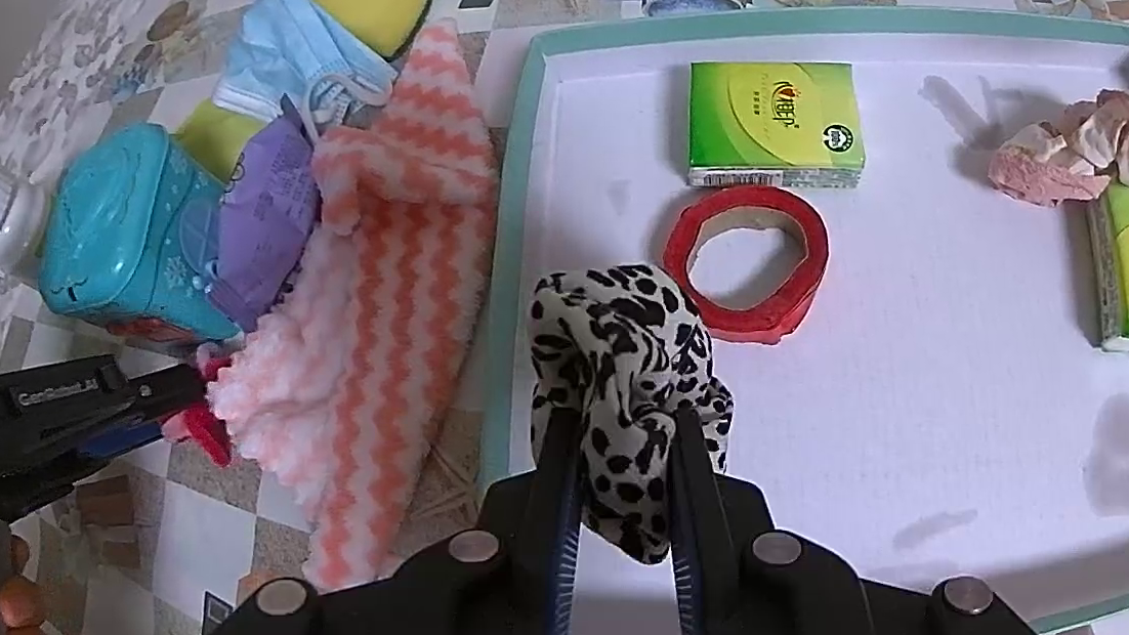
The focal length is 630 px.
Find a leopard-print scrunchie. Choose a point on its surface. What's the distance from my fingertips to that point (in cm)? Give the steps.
Where the fingertips would meet: at (620, 433), depth ≈ 12.9 cm
Leopard-print scrunchie: at (618, 345), depth ≈ 11.4 cm
Ahead = object depth - fingertip depth = 11.4 - 12.9 = -1.5 cm
Right of the fingertips ≈ 0.0 cm
Down from the fingertips ≈ -2.1 cm
Distance = sqrt(ahead^2 + right^2 + down^2) = sqrt((-1.5)^2 + 0.0^2 + (-2.1)^2) = 2.6 cm
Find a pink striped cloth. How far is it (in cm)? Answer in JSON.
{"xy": [339, 387], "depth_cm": 22.6}
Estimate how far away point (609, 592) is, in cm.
18.8
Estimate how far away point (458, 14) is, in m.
0.306
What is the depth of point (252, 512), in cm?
22.2
